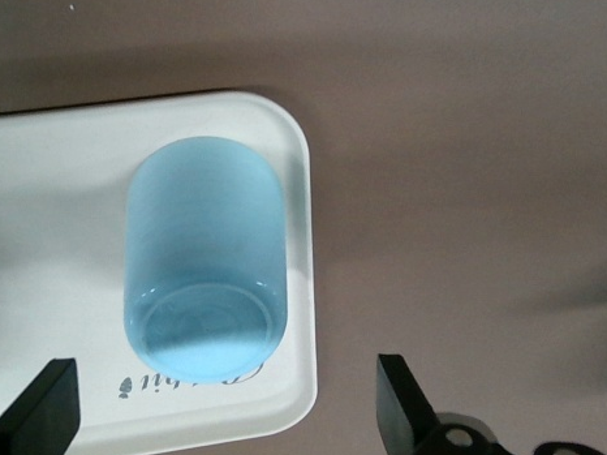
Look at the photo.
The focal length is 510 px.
Question: How much length does the smooth blue cup seen at (x=203, y=257) have?
Answer: approx. 0.101 metres

Question: Width of the smooth blue cup seen at (x=203, y=257) please.
Answer: approx. 0.059 metres

